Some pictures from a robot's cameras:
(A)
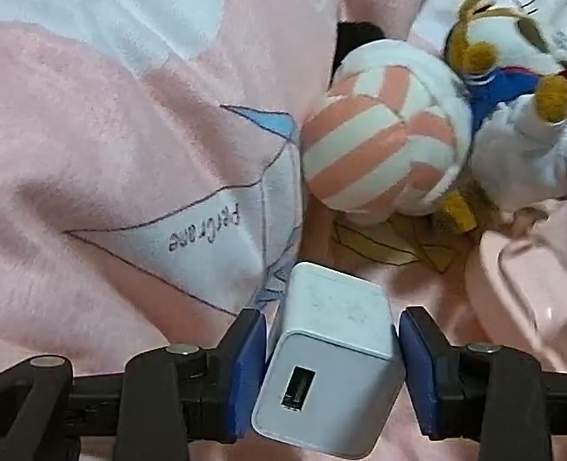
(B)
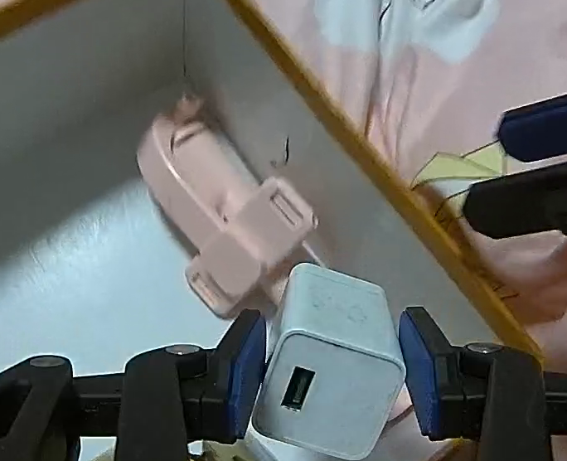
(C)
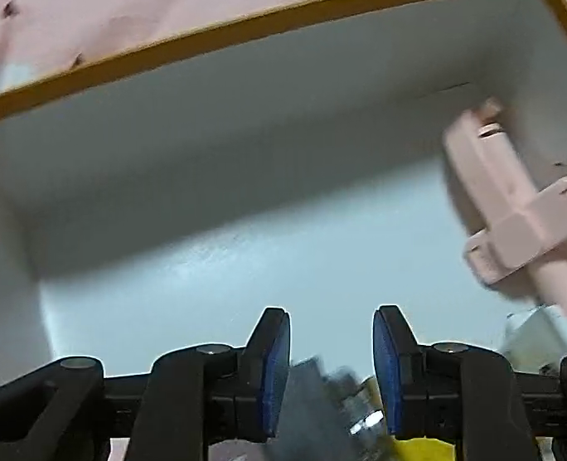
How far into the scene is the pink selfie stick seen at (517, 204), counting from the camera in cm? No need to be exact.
31
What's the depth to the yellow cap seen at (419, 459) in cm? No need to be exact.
22
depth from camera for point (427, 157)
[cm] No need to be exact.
35
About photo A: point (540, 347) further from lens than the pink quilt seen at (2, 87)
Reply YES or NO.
YES
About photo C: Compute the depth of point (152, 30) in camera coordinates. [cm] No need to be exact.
37
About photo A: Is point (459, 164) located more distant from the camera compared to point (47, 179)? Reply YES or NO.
YES
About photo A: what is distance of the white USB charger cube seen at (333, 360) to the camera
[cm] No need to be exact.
13
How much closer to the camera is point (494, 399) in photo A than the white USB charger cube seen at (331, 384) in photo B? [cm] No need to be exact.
5
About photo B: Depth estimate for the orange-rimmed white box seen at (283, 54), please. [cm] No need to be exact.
21
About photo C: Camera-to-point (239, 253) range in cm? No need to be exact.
33
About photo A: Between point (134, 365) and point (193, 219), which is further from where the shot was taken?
point (193, 219)
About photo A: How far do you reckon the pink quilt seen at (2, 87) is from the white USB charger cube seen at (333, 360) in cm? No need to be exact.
10
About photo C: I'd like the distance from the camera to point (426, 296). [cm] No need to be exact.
32
